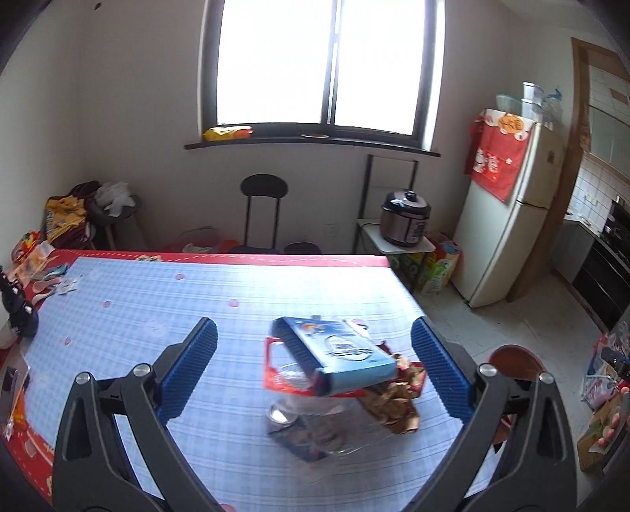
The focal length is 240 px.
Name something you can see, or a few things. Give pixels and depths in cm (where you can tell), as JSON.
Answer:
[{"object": "light blue box", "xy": [338, 356], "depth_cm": 27.2}, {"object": "red-edged clear wrapper", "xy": [284, 378]}, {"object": "black chair", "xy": [261, 208], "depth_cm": 140.0}, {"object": "table", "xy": [157, 315], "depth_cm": 44.7}]

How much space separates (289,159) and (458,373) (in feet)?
4.419

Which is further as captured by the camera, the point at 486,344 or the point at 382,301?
the point at 486,344

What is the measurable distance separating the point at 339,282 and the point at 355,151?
1.010 m

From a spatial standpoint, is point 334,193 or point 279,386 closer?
point 279,386

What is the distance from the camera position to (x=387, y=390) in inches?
10.38

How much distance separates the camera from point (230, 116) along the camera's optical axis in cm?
117.8

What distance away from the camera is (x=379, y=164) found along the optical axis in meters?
1.401

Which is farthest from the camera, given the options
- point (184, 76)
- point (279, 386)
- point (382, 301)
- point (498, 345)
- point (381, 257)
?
point (498, 345)

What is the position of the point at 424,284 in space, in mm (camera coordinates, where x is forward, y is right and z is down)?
(1581, 768, 220)

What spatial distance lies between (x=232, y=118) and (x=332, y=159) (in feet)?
2.101

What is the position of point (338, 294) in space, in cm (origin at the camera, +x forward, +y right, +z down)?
(55.7, 5.3, 9.4)

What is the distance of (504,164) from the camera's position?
1090 mm

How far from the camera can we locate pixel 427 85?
4.080 feet

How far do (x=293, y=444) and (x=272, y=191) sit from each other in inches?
42.38

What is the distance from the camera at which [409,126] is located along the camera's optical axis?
1460 mm

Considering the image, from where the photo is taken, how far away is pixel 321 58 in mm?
1078

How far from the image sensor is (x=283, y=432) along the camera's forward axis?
285 mm
